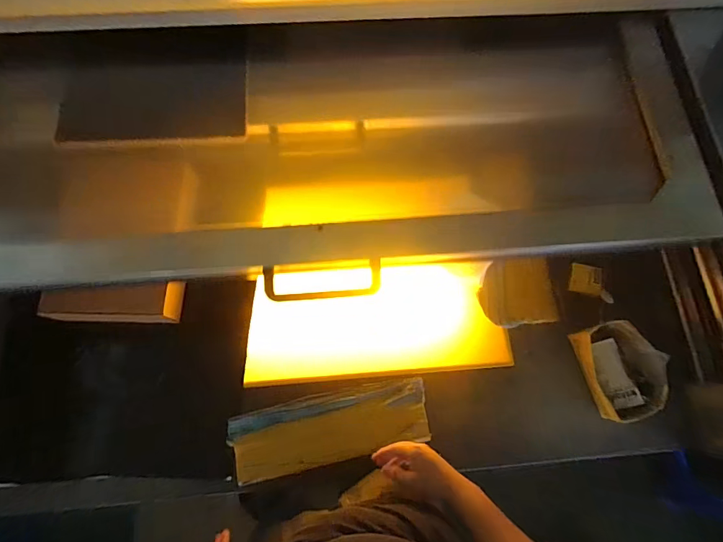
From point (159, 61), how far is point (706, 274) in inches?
49.10

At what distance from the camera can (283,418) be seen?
2.826 feet

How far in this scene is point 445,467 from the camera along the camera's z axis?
62.0 centimetres

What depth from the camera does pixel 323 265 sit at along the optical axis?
27.07 inches

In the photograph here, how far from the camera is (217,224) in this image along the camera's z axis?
1.038m

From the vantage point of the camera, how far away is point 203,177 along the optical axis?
991 mm

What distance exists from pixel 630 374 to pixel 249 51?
1.147 metres

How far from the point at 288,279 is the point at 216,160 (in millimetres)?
484

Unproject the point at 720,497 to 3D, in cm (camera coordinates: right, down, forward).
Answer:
(113.7, 71.7, 125.4)

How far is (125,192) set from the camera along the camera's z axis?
901mm

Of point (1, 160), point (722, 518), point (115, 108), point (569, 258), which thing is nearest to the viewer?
point (1, 160)

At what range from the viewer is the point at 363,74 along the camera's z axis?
39.87 inches

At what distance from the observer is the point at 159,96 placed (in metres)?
0.926

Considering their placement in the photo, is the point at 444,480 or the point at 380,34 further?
the point at 380,34

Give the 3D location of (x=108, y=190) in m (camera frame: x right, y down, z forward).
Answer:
(-0.560, -0.177, 0.876)

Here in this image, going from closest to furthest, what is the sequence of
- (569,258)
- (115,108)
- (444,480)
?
1. (444,480)
2. (115,108)
3. (569,258)

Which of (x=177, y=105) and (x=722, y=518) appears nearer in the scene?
(x=177, y=105)

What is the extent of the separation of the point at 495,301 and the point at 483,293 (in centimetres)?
3.3

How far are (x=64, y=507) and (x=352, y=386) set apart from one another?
735 mm

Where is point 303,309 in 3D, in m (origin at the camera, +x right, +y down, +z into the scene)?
(-0.141, 0.092, 0.954)

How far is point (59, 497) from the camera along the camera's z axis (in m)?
0.918

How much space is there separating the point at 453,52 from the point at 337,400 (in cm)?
85.7

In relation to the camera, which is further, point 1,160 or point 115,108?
point 115,108
